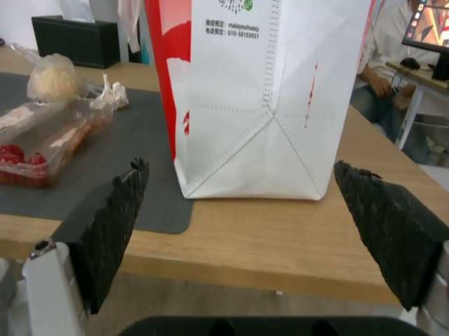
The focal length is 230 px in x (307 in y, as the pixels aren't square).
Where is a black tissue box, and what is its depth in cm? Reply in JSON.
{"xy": [89, 45], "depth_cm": 68.5}
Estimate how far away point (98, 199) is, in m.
0.09
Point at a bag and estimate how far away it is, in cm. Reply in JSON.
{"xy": [256, 73], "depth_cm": 25.5}
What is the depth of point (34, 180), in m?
0.28
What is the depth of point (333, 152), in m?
0.30
